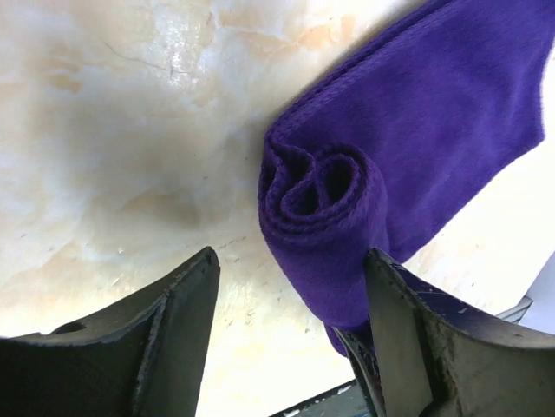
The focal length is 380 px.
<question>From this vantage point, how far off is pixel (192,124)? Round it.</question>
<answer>13cm</answer>
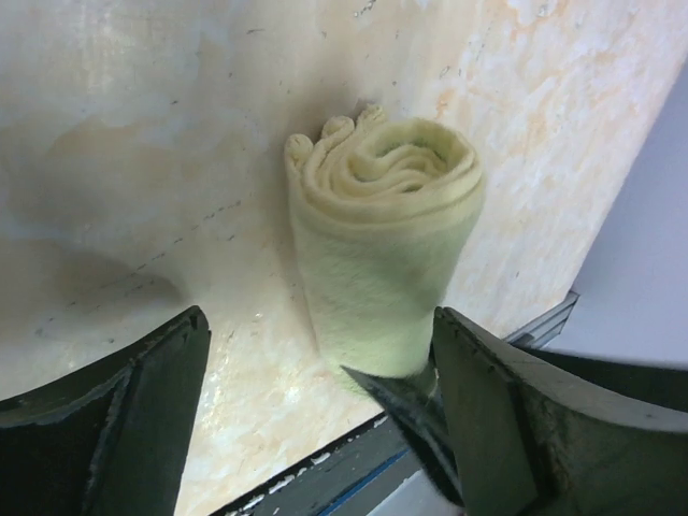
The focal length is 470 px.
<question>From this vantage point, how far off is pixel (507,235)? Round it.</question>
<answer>36cm</answer>
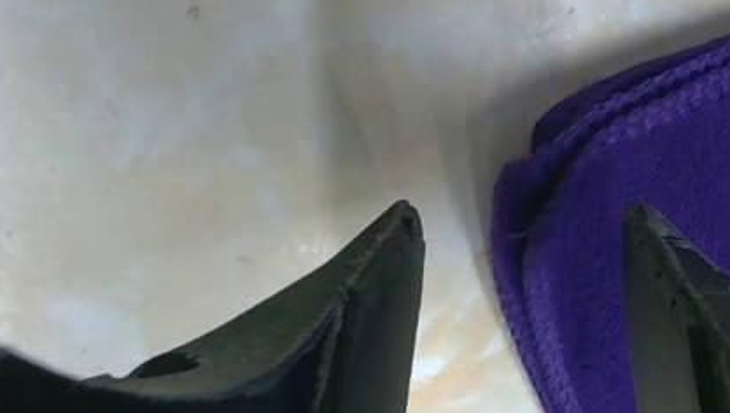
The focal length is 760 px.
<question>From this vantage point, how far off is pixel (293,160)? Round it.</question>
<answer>16cm</answer>
